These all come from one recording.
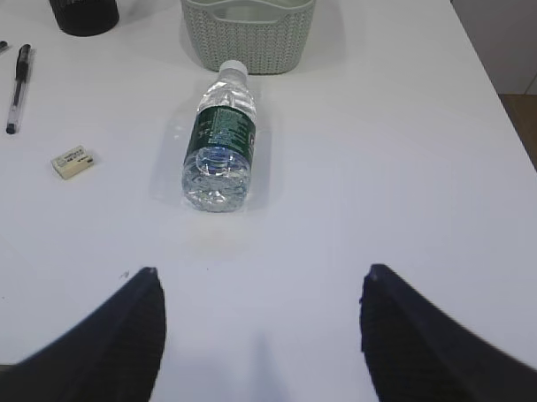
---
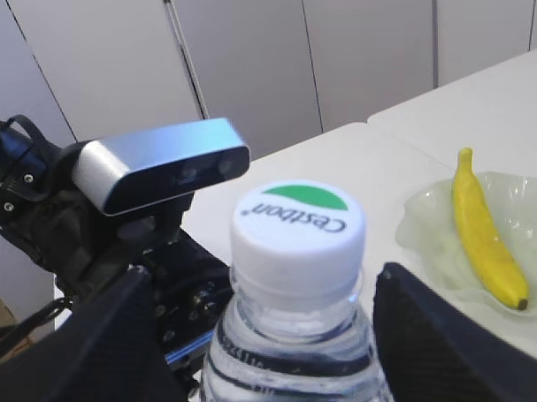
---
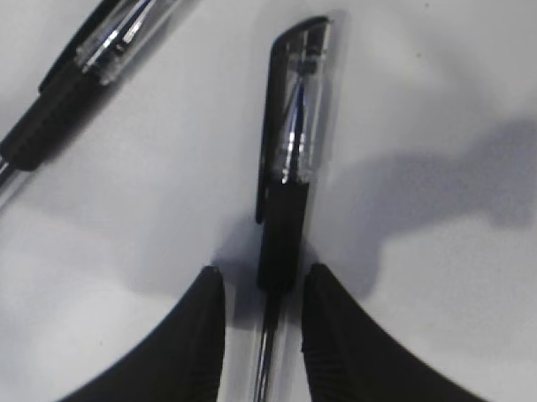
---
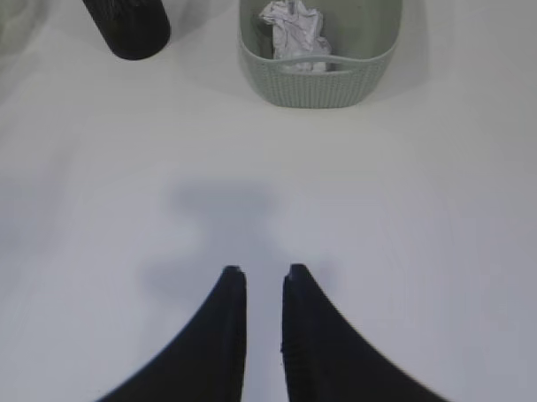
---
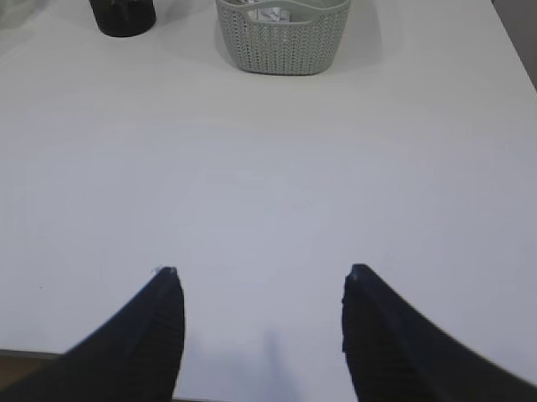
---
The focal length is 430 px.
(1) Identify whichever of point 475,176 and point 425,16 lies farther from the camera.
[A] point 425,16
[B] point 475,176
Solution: A
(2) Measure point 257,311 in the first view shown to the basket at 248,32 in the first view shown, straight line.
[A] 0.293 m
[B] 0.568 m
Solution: A
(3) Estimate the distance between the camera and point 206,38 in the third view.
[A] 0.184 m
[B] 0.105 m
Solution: B
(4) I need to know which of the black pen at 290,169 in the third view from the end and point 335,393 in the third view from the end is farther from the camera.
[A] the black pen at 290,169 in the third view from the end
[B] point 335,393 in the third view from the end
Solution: A
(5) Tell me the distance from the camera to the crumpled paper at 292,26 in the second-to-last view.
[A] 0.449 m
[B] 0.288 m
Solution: A
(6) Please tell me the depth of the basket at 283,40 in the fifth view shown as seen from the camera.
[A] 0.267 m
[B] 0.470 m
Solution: B
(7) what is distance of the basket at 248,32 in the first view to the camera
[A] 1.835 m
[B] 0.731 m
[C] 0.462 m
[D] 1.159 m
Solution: C
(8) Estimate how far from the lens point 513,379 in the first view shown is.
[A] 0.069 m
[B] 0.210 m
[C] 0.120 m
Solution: A
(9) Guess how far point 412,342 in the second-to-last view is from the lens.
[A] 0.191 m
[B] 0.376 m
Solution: B
